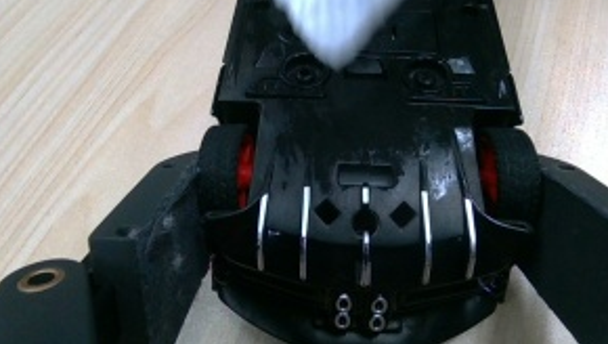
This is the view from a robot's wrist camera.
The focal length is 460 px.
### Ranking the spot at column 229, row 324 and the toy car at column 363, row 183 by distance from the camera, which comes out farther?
spot at column 229, row 324

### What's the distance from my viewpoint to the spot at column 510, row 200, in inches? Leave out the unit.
3.1

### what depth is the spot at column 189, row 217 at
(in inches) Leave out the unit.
3.2

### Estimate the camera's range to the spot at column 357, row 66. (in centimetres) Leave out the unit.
9.1

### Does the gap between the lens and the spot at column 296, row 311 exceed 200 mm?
No.

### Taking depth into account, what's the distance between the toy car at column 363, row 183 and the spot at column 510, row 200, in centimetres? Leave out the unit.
2.6

